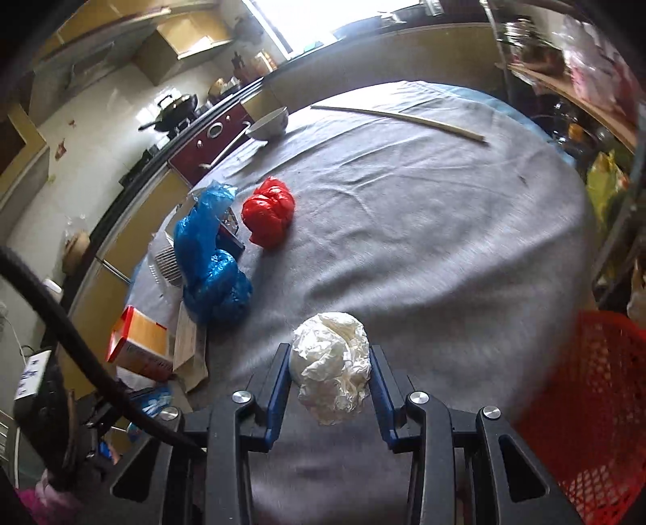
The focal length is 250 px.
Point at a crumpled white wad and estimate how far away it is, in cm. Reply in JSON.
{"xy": [331, 363], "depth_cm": 9.7}
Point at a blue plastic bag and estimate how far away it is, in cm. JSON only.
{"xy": [209, 279], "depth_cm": 19.8}
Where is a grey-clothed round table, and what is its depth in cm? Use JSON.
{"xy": [424, 222], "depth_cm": 19.0}
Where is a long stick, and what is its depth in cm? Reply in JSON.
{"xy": [436, 125], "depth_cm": 26.1}
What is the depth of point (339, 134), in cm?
36.4
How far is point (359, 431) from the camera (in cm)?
12.9
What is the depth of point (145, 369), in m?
0.207
